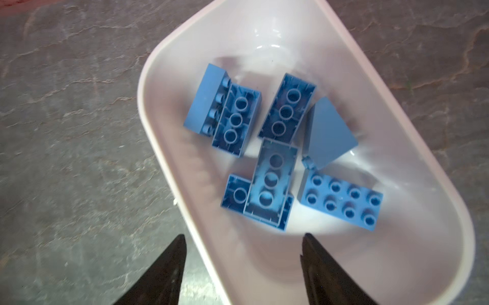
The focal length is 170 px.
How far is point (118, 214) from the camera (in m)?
0.214
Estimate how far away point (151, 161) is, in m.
0.211
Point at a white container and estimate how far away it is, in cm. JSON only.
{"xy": [408, 262], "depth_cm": 11.8}
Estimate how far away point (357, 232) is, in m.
0.164
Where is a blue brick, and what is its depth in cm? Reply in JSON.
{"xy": [296, 90], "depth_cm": 15.9}
